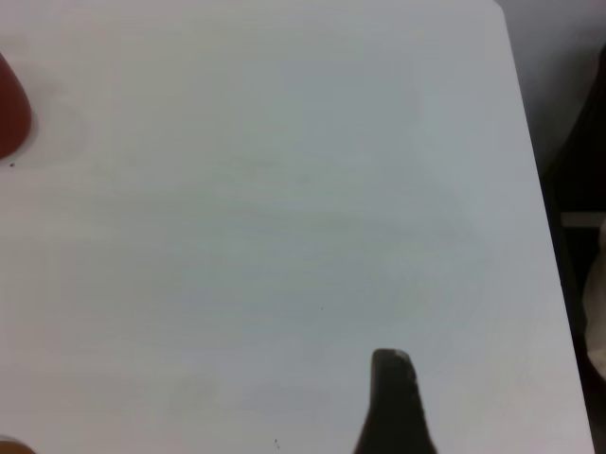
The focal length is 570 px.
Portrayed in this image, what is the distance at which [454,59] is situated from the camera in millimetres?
632

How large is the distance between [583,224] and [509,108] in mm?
254

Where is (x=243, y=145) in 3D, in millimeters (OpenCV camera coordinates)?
(-51, -83, 546)

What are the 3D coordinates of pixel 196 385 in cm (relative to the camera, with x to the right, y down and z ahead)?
(-7.5, 11.4, 42.9)

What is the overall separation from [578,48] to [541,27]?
7.1 centimetres

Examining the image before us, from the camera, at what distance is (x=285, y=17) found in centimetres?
64.2

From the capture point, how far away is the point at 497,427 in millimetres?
434

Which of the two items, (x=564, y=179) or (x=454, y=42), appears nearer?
(x=454, y=42)

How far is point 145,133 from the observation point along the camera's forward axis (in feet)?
1.782

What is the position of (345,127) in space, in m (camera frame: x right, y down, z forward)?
(0.047, -0.104, 0.569)

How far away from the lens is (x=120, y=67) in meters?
0.582

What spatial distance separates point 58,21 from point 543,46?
0.633 meters

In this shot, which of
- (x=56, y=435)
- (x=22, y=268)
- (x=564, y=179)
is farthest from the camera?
(x=564, y=179)

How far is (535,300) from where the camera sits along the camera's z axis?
49.1 cm

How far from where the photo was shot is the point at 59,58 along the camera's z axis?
58.0 centimetres

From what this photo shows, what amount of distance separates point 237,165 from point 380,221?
0.463 ft

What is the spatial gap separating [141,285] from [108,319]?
0.037 metres

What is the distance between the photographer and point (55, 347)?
0.434m

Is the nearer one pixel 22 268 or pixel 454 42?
pixel 22 268

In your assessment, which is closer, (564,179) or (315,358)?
(315,358)

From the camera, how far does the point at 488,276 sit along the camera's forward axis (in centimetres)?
49.8

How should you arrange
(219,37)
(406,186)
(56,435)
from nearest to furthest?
(56,435)
(406,186)
(219,37)

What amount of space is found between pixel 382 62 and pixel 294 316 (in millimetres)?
309
